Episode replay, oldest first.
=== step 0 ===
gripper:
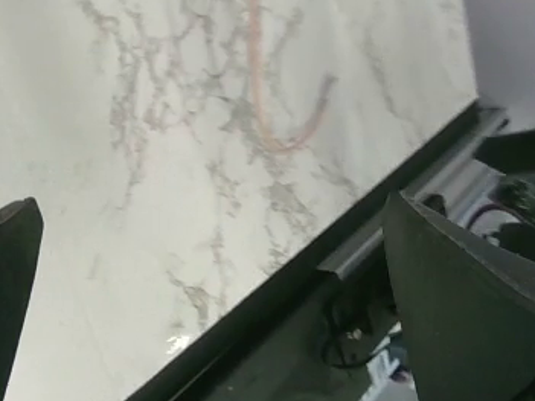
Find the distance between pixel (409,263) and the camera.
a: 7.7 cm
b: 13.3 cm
b
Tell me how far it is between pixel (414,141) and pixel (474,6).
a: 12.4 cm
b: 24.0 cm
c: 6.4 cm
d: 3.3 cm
b
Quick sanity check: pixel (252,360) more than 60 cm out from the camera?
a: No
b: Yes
a
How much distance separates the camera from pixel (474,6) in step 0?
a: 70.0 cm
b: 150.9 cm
a
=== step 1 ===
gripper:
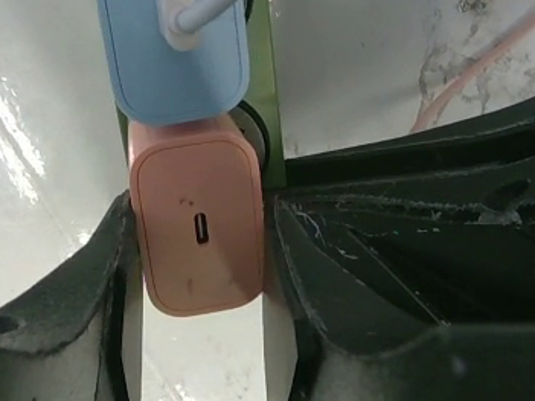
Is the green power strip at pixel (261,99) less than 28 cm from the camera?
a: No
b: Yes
b
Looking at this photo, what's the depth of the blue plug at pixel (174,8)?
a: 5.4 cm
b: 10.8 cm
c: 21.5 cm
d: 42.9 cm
b
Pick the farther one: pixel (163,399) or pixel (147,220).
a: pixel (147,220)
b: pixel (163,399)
b
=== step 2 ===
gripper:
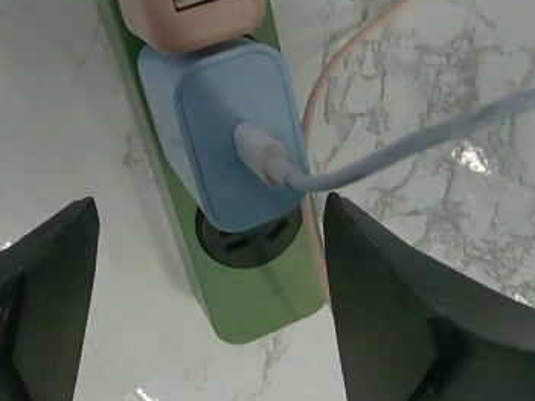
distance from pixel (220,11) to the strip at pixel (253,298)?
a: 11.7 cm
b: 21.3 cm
a
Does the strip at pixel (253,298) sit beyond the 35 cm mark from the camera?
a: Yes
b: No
b
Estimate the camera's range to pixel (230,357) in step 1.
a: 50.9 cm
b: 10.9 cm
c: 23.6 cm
c
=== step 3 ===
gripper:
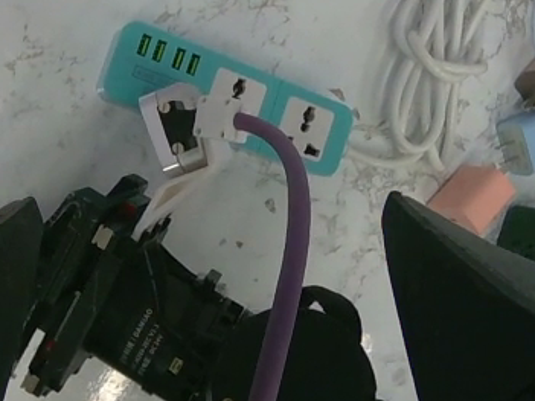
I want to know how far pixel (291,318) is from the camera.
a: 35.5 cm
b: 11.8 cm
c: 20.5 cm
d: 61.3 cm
c
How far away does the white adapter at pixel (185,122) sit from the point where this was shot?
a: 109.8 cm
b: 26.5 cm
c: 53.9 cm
b
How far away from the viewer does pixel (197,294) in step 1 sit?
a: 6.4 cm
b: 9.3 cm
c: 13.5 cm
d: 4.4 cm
c
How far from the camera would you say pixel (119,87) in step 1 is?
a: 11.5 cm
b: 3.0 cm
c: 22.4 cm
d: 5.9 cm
a
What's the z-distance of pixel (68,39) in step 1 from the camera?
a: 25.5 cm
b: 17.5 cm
b
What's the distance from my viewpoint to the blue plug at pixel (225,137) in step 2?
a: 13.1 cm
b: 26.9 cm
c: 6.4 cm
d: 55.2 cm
a
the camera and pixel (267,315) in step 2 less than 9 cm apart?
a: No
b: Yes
a
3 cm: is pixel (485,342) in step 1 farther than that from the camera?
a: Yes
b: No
a
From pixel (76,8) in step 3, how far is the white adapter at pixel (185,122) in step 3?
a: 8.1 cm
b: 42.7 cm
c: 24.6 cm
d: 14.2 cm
d
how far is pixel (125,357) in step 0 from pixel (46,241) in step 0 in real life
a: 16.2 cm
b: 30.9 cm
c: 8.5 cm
c
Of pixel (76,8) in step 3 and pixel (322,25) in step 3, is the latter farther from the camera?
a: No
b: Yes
b
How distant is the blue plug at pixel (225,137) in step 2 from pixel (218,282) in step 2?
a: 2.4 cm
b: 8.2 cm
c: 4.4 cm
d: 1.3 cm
b
